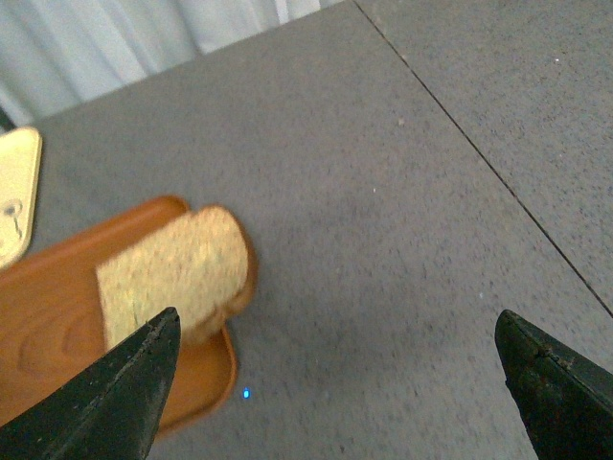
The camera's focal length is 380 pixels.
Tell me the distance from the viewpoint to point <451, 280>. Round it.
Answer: Depth: 30 cm.
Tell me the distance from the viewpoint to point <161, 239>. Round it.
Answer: Depth: 34 cm.
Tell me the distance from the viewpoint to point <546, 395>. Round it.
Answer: Depth: 8 cm.
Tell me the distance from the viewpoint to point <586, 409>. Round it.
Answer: Depth: 7 cm.
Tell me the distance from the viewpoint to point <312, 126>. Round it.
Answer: Depth: 42 cm.
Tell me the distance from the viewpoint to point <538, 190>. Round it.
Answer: Depth: 33 cm.
